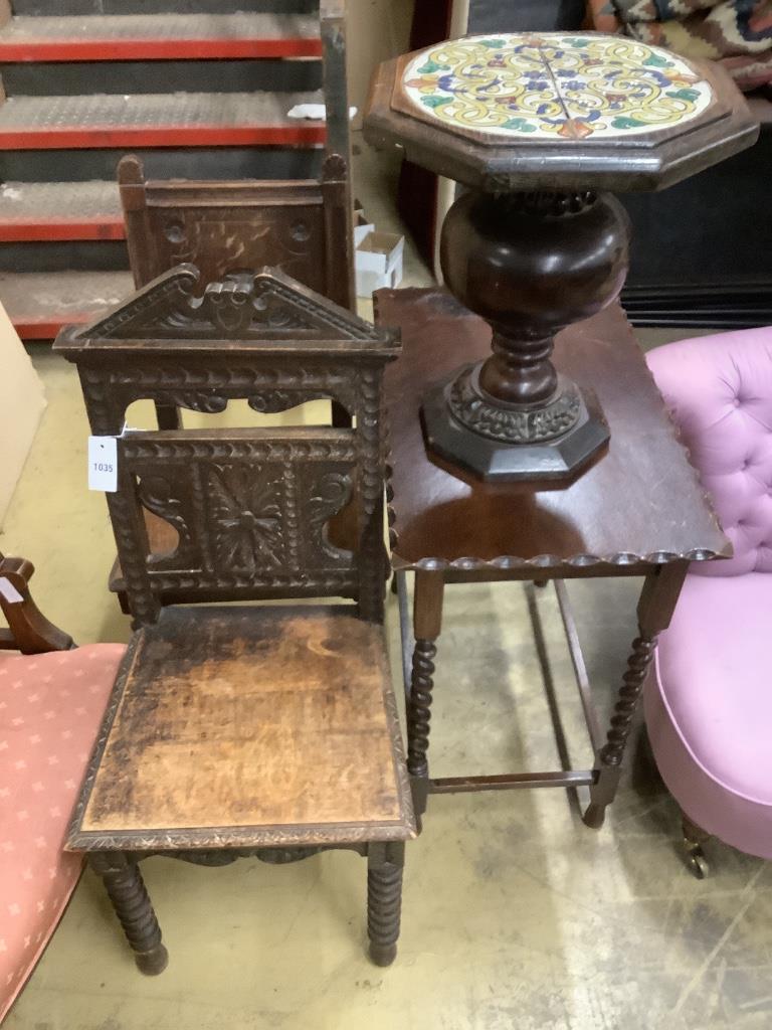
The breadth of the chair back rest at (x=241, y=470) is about forty-two centimetres.
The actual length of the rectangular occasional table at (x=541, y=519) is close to seventy-four centimetres.
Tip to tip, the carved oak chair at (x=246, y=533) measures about ninety-one centimetres.
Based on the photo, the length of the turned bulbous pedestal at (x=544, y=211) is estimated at fifty-five centimetres.
